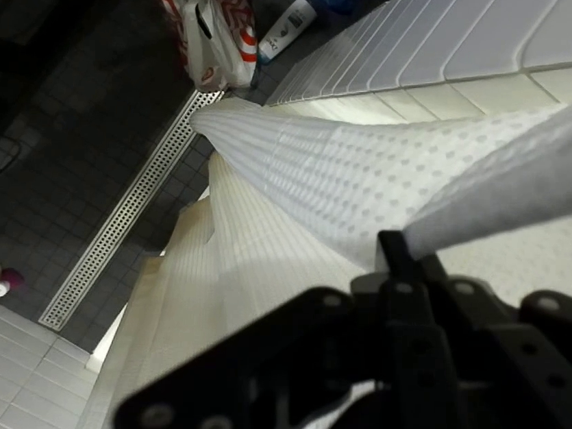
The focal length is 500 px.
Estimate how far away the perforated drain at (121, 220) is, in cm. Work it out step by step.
Actual size ≈ 83.9 cm
Edge pixels: (49, 327), (208, 93)
Size in pixels = √((208 - 49)² + (327 - 93)²) = 283 px
Distance = focal length · actual size / size in pixels = 500 · 83.9 / 283 = 148.2 cm
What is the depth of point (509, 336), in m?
0.099
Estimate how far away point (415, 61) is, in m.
0.354
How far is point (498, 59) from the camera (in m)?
0.232
